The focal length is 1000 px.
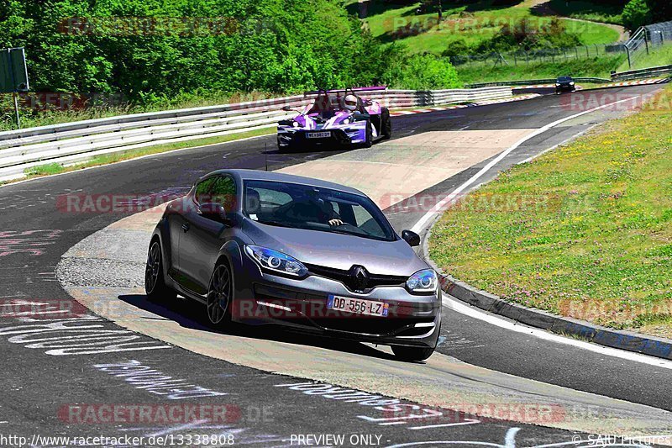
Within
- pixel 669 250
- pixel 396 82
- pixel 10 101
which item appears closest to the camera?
pixel 669 250

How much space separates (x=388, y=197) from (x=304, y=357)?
13.8 metres

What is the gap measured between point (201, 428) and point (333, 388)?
4.68 ft

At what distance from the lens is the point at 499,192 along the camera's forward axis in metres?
20.9

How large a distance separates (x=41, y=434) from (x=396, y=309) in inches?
162

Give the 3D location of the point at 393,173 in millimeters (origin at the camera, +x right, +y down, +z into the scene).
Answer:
(1379, -1208, 23984)

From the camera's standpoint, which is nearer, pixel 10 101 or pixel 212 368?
pixel 212 368

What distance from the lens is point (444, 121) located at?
35625 mm

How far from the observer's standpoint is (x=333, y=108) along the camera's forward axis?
92.1ft

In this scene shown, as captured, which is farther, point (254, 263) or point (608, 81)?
point (608, 81)

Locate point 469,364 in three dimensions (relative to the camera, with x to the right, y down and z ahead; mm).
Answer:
(1220, 1285, 9164)

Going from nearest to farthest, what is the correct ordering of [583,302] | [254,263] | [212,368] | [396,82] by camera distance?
1. [212,368]
2. [254,263]
3. [583,302]
4. [396,82]

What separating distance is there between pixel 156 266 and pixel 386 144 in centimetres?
1857

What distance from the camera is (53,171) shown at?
24625 mm

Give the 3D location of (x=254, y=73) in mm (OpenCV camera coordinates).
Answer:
(-3796, -6970, 46375)

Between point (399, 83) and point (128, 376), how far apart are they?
6322 centimetres

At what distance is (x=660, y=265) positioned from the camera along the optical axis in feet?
43.4

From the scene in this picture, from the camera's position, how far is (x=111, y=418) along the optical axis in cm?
558

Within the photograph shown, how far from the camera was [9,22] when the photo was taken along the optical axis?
36.7m

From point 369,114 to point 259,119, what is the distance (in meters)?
7.97

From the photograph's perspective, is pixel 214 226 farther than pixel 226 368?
Yes

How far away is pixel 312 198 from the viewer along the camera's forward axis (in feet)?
32.3

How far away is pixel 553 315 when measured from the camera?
11078 millimetres
